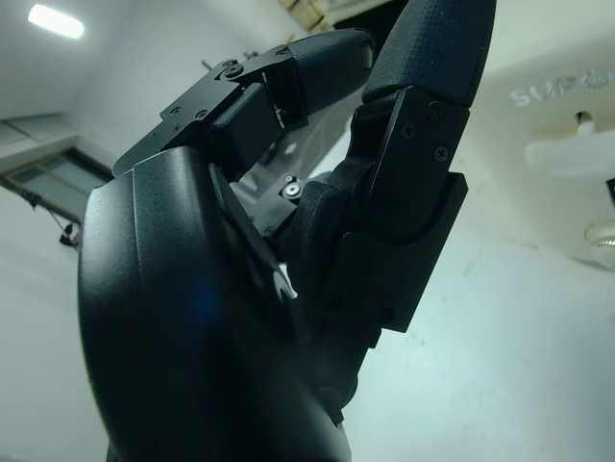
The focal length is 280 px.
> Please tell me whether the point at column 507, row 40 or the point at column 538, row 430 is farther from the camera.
The point at column 538, row 430, it's more distant.
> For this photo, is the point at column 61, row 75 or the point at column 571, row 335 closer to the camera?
Should be the point at column 571, row 335.
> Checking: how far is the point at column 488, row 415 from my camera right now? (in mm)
Looks like 174 millimetres.
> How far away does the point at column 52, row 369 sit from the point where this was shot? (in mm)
Close to 1686 millimetres.
